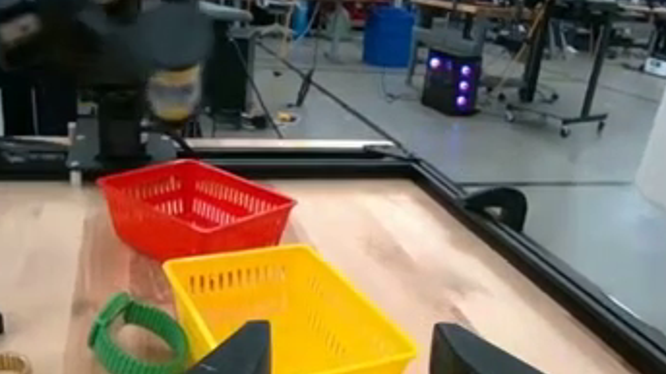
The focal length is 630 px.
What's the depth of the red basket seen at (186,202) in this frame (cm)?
About 60.6 centimetres.
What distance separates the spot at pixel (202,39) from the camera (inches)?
About 17.0 inches.
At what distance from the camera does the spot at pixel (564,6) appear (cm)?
About 412.9 centimetres.
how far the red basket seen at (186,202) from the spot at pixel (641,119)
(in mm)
About 5212 millimetres.
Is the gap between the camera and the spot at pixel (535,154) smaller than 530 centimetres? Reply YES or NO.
YES.
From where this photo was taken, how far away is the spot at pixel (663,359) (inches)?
About 17.7 inches.
